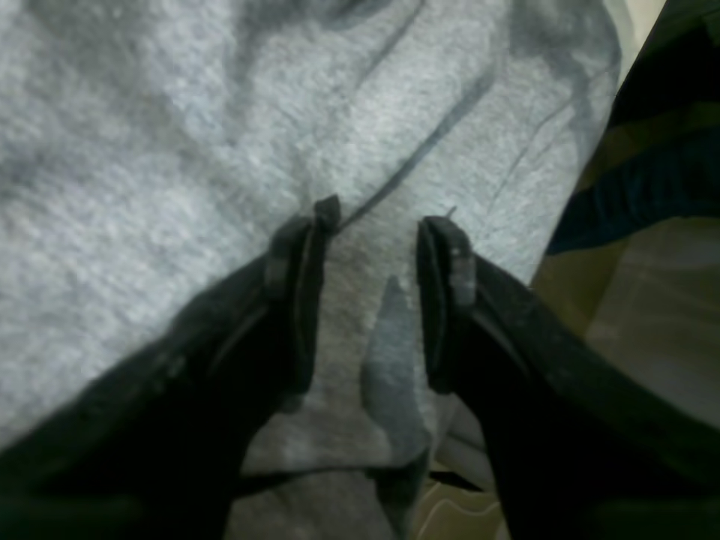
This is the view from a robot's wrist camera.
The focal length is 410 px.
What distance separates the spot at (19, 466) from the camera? 4.9 centimetres
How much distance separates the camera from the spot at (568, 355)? 6.3 centimetres
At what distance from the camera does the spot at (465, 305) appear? 7.6 centimetres
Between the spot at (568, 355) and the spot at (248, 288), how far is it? 5.9 centimetres
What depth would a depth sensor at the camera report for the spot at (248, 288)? 8.2 centimetres
